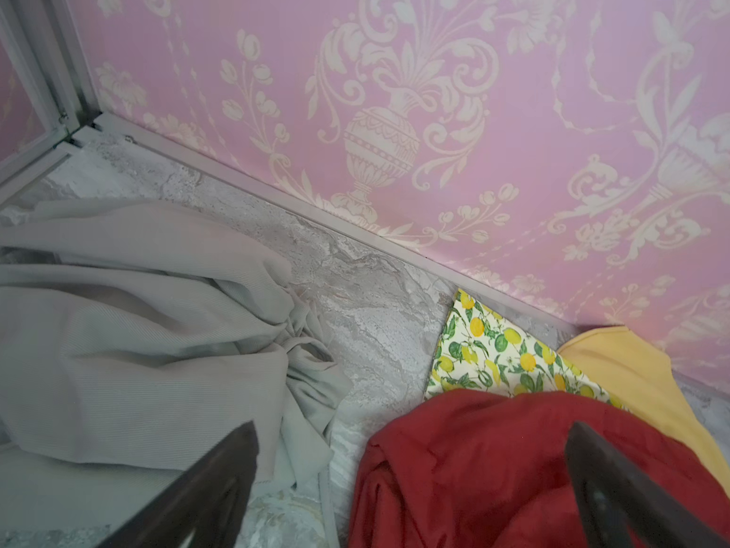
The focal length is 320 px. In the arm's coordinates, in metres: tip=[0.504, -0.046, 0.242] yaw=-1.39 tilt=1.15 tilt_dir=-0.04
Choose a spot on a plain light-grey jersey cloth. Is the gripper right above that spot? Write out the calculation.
Plain light-grey jersey cloth: at (124, 325)
Where the gripper would land: (294, 483)
Offset right in the image ≈ -0.123 m
Offset up in the image ≈ 0.070 m
Image right, in the arm's axes = (cos(yaw), sin(yaw)) = (cos(-1.39), sin(-1.39)) = (0.180, -0.984)
Image up, in the arm's axes = (-sin(yaw), cos(yaw)) = (0.984, 0.180)
Move = offset right × image right + offset up × image up = -0.123 × (0.180, -0.984) + 0.070 × (0.984, 0.180) = (0.047, 0.134) m
New position = tip + move = (0.504, -0.046) + (0.047, 0.134) = (0.551, 0.088) m
Distance to move = √(0.047² + 0.134²) = 0.142 m
Lined up (within 0.02 m)? 0.142 ≥ 0.02, so no
